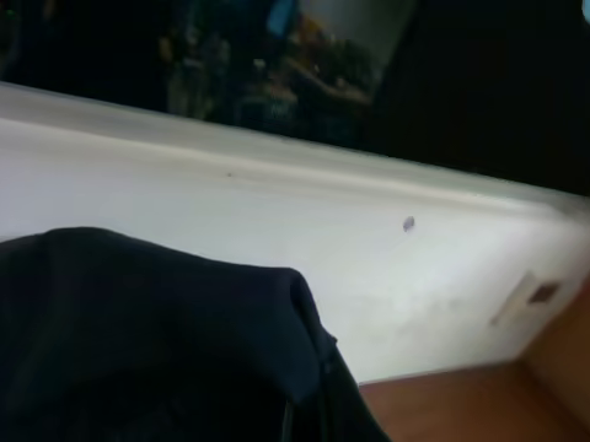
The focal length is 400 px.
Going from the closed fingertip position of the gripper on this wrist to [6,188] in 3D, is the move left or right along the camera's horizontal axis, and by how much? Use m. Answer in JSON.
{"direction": "left", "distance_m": 0.223}

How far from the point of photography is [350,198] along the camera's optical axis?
1.452 ft

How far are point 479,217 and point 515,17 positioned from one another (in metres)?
0.250

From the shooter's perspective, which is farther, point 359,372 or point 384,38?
point 359,372

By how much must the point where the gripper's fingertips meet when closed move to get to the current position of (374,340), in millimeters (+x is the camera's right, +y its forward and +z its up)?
(122, 527, -155)

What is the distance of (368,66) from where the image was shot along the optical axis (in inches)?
16.60

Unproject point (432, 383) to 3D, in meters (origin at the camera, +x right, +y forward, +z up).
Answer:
(0.261, 0.744, -0.309)

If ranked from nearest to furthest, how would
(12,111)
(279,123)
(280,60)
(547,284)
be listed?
(12,111), (280,60), (279,123), (547,284)

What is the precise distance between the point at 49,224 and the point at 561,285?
849mm

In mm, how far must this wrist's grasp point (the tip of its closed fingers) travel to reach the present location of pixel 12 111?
315

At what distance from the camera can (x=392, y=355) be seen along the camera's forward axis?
67.3 centimetres

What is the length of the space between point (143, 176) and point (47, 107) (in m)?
0.086

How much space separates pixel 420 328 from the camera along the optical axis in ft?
2.146

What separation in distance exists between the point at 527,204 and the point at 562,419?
1.652 ft

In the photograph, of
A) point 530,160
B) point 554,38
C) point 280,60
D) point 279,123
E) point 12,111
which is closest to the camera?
point 12,111

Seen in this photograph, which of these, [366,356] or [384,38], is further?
[366,356]

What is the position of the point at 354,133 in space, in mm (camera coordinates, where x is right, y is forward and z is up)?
(69, 460, 102)

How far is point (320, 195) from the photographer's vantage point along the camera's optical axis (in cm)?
42.5

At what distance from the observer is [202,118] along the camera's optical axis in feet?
1.281

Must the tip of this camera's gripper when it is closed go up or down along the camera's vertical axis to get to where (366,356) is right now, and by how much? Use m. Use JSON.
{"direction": "down", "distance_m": 0.186}

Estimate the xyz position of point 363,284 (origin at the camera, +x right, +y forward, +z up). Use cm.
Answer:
(9.2, 53.1, -8.5)

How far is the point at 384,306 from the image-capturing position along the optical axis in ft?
1.902

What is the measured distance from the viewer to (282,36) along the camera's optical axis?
0.378 meters

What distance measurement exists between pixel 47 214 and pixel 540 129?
61.6 centimetres

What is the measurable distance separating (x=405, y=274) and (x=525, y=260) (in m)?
0.255

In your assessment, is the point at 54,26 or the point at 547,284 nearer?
the point at 54,26

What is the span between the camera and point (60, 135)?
30.8 cm
